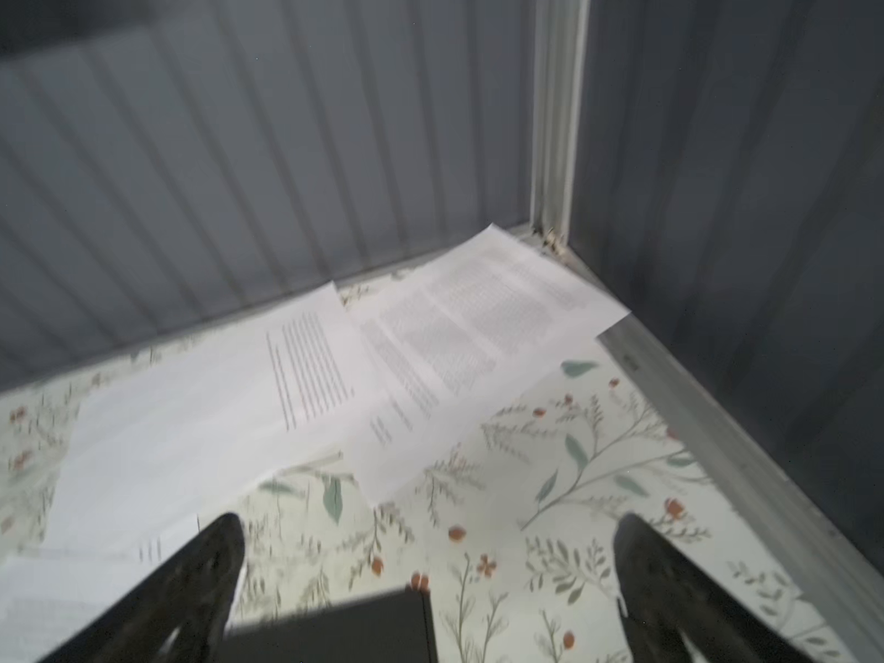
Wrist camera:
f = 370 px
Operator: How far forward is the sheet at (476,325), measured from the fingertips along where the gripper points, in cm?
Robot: 28.1 cm
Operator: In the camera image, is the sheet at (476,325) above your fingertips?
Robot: yes
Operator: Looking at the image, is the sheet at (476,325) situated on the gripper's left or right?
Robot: right
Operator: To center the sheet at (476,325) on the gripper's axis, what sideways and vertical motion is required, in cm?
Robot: right 5.1 cm and down 8.8 cm
